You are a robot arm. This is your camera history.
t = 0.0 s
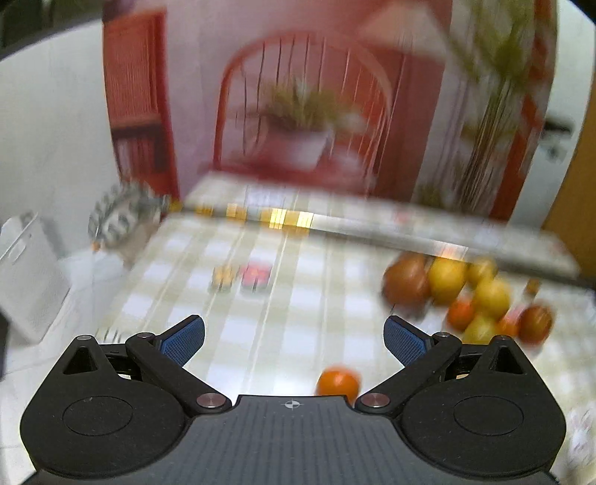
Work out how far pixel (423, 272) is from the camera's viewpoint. Approx. 0.299 m
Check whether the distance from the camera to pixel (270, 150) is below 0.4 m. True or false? False
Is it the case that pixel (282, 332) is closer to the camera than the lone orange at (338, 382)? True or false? False
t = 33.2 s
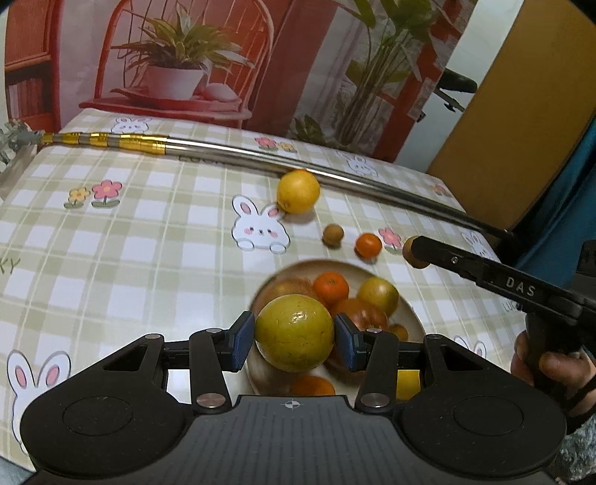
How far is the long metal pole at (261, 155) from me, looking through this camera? Approx. 0.404 m
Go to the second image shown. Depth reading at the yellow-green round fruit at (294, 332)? Approx. 0.131 m
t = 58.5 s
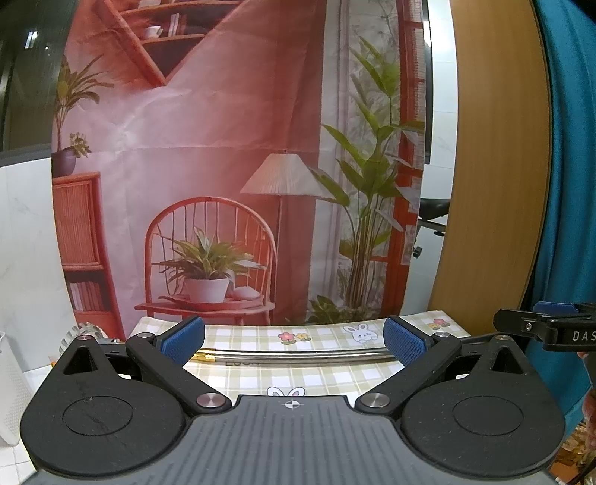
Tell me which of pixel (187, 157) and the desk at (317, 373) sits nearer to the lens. The desk at (317, 373)
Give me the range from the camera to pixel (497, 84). Approx. 0.543 m
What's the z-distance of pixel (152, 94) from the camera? Approx. 0.630 m
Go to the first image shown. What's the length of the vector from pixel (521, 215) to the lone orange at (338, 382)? Approx. 1.090 m
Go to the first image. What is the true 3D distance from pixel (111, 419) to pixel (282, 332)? Approx. 0.255 m
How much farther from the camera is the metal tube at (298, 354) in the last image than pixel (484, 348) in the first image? 0.500 m
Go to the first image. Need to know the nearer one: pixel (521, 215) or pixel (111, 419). Pixel (111, 419)
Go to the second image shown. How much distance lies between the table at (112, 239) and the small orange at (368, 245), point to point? Approx. 0.307 m
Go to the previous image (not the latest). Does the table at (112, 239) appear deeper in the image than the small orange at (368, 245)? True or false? False
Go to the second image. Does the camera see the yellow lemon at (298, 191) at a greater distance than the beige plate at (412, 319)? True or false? True
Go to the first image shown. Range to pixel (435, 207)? Approx. 0.727 m
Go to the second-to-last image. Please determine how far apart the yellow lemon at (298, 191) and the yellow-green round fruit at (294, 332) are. Approx. 0.241 m
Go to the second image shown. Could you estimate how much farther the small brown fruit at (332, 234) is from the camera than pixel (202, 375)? Approx. 0.276 m
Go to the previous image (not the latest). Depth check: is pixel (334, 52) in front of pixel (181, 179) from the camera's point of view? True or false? False
